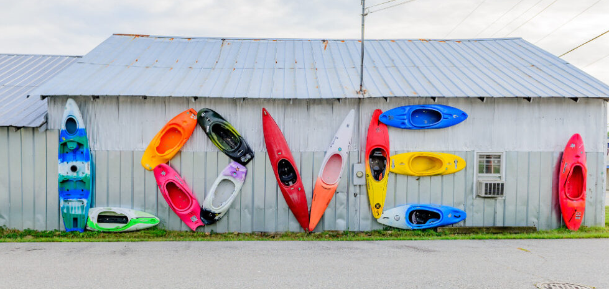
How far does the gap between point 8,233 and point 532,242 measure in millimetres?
11262

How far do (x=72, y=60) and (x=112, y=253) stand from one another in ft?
29.6

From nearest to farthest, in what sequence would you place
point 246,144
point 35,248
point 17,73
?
point 35,248 → point 246,144 → point 17,73

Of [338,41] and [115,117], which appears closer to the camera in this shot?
[115,117]

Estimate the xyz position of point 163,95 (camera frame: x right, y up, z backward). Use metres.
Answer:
(-3.10, 1.08, -10.07)

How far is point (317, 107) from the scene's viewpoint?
10471mm

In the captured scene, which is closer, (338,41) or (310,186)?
(310,186)

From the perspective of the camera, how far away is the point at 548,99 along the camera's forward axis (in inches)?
415

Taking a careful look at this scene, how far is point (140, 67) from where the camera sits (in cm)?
1179

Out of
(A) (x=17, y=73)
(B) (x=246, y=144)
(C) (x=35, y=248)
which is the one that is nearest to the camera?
(C) (x=35, y=248)

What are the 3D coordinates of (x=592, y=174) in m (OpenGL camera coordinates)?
(6.82, -0.72, -10.69)

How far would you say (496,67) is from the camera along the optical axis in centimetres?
1215

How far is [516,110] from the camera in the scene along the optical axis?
10.6 metres

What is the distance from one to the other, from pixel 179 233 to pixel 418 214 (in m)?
5.46

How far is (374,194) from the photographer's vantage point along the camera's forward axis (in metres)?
10.4

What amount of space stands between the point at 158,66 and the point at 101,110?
2.17 m

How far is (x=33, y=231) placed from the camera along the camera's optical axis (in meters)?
10.2

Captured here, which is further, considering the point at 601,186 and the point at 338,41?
the point at 338,41

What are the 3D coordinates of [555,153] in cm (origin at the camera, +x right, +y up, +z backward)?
(590, -22, -1062)

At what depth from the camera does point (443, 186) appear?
10553 mm

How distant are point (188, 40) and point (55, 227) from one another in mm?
6513

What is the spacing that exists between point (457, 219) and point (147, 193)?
7138 millimetres

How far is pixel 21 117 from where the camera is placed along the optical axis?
10.6 m
